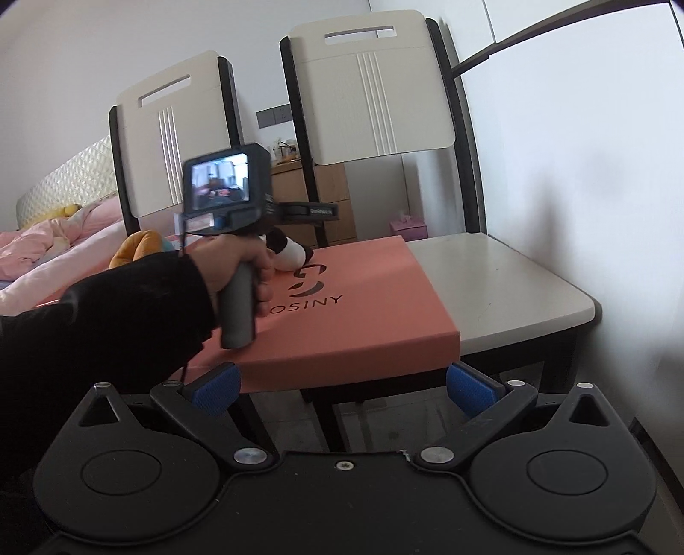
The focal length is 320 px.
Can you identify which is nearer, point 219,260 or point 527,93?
point 219,260

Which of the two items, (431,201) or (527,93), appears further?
(431,201)

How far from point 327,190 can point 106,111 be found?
1404mm

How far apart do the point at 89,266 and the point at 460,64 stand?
2.741 ft

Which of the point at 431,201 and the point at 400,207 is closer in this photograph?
the point at 431,201

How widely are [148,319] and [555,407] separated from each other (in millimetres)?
243

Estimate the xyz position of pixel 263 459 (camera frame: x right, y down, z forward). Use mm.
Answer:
(-17, 34, 55)

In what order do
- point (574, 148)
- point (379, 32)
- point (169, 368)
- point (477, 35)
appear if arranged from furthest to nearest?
1. point (379, 32)
2. point (477, 35)
3. point (574, 148)
4. point (169, 368)

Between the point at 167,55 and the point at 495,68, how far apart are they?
158.0 cm

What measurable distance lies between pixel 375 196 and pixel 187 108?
1016 mm

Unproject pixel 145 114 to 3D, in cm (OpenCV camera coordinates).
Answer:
(-45.7, -39.0, 52.9)

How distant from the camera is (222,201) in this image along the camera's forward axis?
253 millimetres

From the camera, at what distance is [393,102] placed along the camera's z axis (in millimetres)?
534

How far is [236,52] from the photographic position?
1130mm

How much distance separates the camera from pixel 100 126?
1178mm

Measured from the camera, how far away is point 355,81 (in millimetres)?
522

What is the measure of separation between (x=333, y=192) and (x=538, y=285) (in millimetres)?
820

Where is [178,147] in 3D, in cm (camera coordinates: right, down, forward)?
(-36.0, -29.7, 56.0)

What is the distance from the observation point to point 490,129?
46.3 cm

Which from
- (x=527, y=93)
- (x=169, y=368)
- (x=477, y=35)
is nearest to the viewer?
(x=169, y=368)

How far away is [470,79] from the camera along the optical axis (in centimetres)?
47.1

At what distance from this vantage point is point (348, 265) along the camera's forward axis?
1.457ft

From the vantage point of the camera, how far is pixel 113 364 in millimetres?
179
